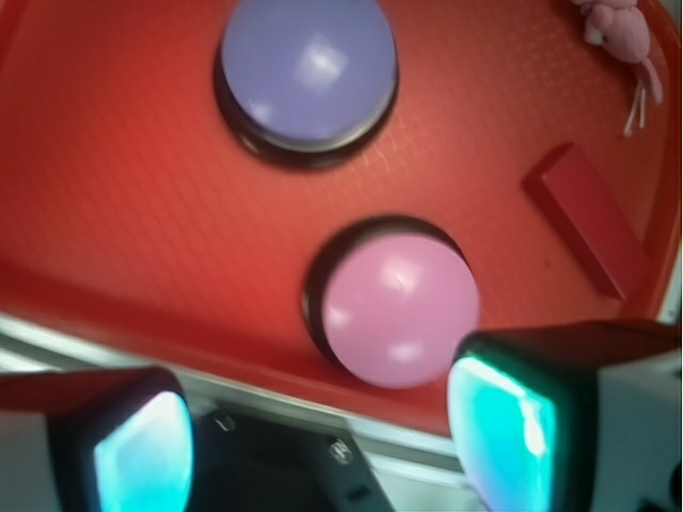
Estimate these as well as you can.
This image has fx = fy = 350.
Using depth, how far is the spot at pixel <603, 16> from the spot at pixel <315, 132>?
0.175 m
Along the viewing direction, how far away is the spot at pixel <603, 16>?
0.166 m
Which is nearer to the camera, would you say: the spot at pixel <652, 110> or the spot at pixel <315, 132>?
the spot at pixel <315, 132>
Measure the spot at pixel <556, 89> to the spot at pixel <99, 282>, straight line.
0.268 m
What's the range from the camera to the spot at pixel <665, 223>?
0.193 m
